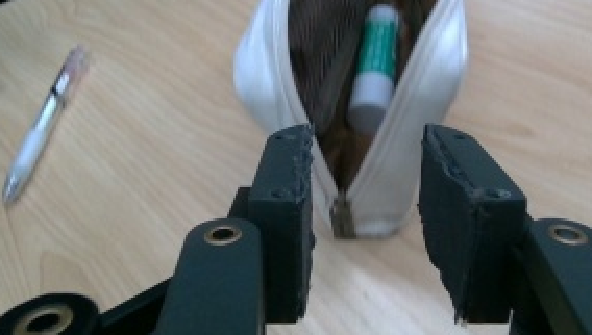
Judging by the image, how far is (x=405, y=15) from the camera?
11.95 inches

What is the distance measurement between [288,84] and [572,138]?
16.6 centimetres

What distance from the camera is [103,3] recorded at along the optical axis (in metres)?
0.421

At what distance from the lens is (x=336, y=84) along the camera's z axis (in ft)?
0.709

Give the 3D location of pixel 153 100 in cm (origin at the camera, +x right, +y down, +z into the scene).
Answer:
(-9.7, -4.6, 31.5)

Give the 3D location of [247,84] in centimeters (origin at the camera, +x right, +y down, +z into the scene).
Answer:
(-1.8, -3.1, 16.6)

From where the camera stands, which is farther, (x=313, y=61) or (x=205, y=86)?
(x=205, y=86)

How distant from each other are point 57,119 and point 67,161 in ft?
0.145

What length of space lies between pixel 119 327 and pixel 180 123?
0.239 meters

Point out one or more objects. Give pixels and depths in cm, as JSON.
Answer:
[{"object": "pencil case", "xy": [265, 42], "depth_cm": 16.2}]

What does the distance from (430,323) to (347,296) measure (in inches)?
1.45

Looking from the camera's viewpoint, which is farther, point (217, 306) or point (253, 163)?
point (253, 163)

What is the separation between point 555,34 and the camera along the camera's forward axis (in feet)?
0.934

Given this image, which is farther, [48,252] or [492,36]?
[492,36]

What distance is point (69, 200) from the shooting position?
0.888 ft

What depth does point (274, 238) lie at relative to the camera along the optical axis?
0.251ft

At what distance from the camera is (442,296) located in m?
0.194

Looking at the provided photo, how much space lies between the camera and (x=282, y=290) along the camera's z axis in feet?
0.262
